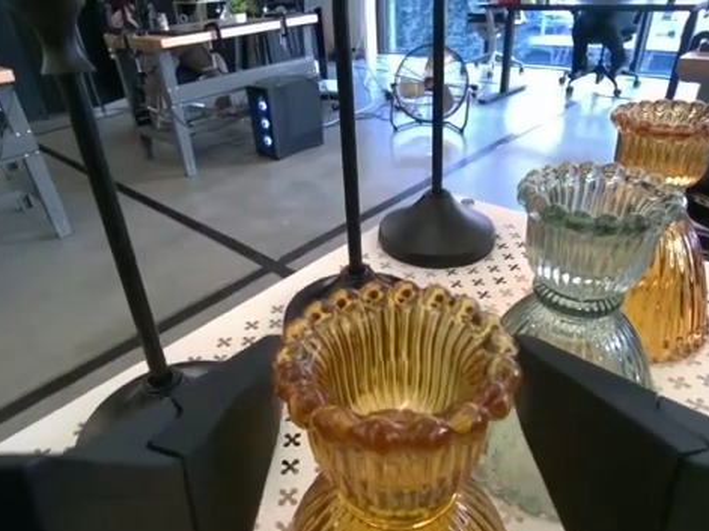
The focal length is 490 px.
- Of the two upright gridlines in a rule-of-thirds overlay, which one, right or left, is closer to the black candle stick holder @ (x=66, y=72)?
A: left B: right
- A
- Turn this picture through a half turn: is the black candle stick holder @ (x=66, y=72) then on the right or left of it?
A: right B: left
- A
